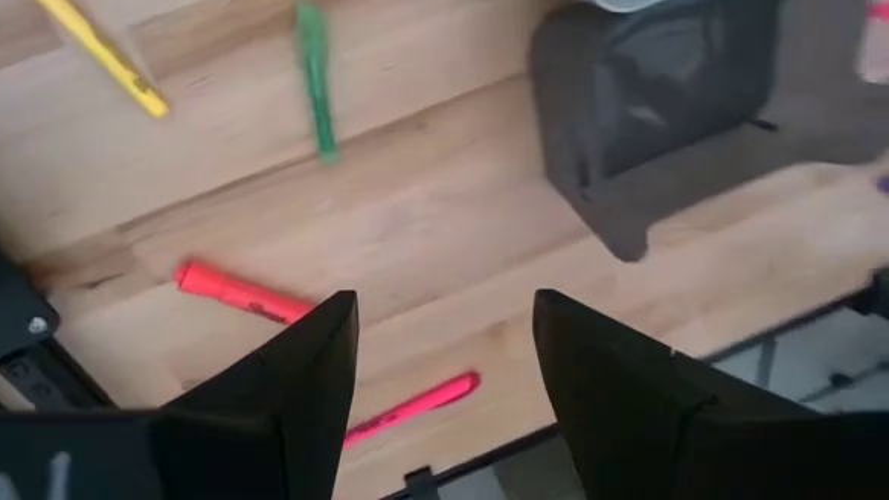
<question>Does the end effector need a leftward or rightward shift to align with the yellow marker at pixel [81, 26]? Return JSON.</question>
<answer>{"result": "left"}</answer>
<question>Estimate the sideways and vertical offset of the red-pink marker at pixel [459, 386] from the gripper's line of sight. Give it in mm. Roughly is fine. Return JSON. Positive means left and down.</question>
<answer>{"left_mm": -34, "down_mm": 203}</answer>
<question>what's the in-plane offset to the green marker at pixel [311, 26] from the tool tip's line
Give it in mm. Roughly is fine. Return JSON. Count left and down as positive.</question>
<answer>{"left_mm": 60, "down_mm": -68}</answer>
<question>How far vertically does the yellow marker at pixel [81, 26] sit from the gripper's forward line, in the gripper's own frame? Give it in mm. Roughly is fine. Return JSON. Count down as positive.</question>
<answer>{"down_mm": -67}</answer>
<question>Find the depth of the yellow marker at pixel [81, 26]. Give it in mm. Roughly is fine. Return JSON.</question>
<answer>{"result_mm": 230}</answer>
